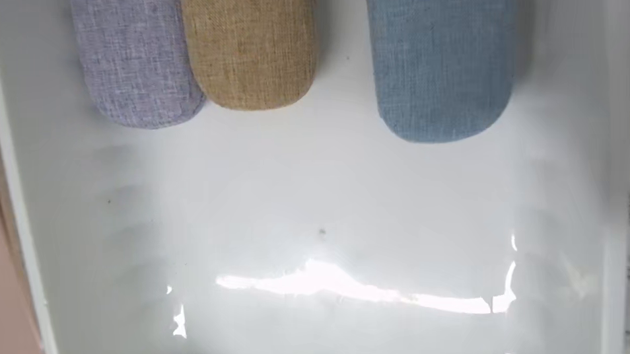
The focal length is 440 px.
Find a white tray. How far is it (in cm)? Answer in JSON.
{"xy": [265, 258], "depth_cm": 25.1}
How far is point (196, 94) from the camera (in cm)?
21.9
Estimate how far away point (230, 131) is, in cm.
24.3
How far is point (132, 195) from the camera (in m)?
0.256
